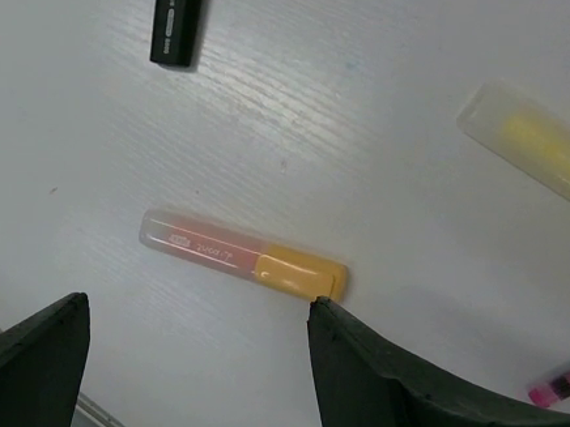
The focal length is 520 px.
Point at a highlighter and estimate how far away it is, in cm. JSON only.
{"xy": [305, 276], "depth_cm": 26.6}
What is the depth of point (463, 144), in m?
0.246
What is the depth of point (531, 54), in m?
0.232
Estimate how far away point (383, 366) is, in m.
0.091
